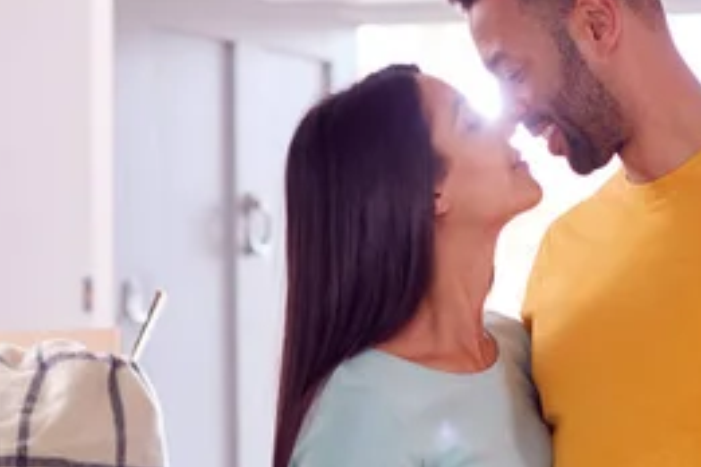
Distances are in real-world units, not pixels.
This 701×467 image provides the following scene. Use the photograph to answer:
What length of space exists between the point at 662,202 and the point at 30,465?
874 millimetres

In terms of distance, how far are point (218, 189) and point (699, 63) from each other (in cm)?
264

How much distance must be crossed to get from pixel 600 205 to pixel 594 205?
1cm

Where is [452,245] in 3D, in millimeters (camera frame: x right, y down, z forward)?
(93, 11, 1789)

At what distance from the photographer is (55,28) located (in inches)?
199

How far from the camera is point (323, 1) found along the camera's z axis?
16.4ft

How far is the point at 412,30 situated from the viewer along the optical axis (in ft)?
26.3

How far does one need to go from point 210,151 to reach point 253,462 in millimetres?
764

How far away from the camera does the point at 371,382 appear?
169cm

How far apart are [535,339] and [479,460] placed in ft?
0.59

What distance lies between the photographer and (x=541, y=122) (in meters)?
1.85

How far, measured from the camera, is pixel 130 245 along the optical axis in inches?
177

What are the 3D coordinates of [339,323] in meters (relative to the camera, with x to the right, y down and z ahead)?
(-0.01, 0.08, 1.74)

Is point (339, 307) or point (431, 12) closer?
point (339, 307)

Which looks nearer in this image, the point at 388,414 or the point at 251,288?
the point at 388,414

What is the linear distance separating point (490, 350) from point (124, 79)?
2.73 meters

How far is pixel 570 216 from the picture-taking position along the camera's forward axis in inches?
74.6

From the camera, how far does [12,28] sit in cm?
510

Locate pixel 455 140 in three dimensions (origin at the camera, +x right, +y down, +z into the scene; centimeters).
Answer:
(10, -8, 178)

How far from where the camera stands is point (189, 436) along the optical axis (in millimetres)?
4645

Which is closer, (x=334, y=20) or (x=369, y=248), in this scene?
(x=369, y=248)
